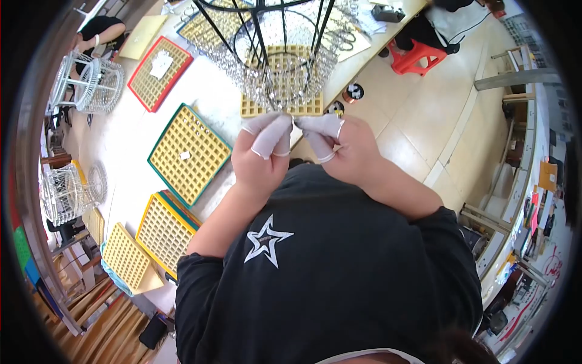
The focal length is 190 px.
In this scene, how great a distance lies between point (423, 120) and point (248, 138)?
166.2 centimetres

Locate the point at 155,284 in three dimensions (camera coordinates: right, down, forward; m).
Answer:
(-0.661, 0.485, 0.606)

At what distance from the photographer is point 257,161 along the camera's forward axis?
0.617 ft

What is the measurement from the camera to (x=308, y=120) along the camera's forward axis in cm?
19.6

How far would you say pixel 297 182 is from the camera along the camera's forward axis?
354 mm

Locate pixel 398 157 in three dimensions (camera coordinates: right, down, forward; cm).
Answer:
(83.7, -20.6, 131.9)

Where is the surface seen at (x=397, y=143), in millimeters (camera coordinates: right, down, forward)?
(823, -310, 1297)

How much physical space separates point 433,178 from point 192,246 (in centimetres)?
179.0

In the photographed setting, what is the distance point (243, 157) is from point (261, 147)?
0.026m

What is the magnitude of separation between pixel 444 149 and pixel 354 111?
3.256 ft

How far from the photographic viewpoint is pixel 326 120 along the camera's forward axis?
0.183 meters

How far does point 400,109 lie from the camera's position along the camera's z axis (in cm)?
125.4

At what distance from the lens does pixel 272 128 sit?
18.3 centimetres

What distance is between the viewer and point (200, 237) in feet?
0.917

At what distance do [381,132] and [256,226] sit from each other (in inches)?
52.86

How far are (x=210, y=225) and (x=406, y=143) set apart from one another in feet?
4.989

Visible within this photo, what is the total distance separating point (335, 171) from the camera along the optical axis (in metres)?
0.214

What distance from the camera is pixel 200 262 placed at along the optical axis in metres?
0.248
